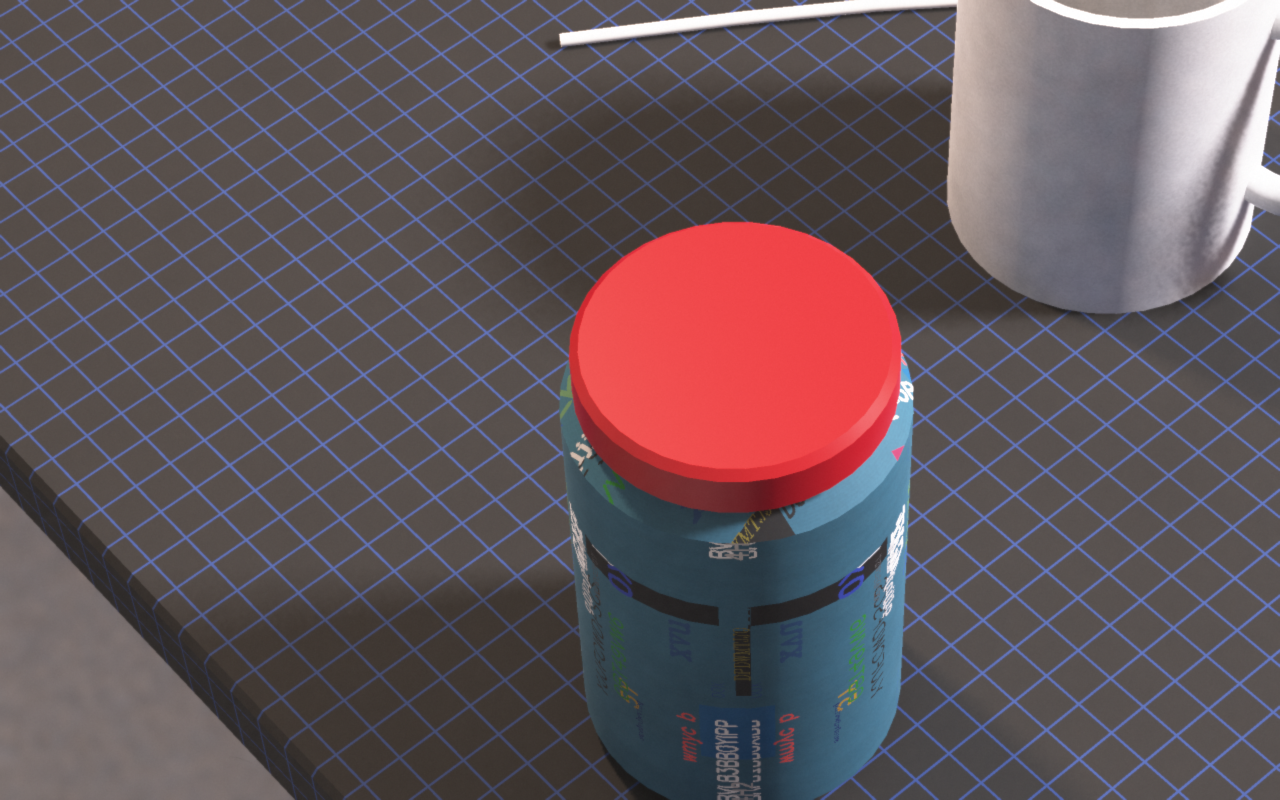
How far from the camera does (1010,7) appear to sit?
2.708ft

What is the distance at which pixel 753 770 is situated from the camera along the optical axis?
78.4 centimetres

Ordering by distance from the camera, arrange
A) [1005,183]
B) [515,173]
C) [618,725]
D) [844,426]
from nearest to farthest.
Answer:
[844,426]
[618,725]
[1005,183]
[515,173]

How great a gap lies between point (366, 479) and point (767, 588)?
7.09 inches

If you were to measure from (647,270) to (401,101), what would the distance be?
242mm

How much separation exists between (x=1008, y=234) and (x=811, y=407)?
0.198 metres

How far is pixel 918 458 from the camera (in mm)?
871

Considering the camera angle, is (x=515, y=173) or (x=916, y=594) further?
(x=515, y=173)

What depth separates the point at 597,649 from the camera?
77.8cm

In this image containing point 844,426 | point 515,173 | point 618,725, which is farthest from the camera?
point 515,173

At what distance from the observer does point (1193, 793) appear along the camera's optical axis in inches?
31.72

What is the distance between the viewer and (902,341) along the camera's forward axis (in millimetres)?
895

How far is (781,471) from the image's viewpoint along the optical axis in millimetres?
698

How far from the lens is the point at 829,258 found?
28.82 inches

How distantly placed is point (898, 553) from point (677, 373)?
0.078 meters

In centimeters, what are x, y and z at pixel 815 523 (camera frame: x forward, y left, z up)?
(71.2, -3.8, -2.7)

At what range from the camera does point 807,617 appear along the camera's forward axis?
738 millimetres

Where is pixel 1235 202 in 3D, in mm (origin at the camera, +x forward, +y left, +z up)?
(884, -159, 53)

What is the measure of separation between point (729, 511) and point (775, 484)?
0.013 meters

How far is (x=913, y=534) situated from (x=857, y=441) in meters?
0.155

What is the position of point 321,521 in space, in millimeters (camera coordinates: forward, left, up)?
(865, 83, -32)

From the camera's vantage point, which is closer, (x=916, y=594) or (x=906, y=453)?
(x=906, y=453)
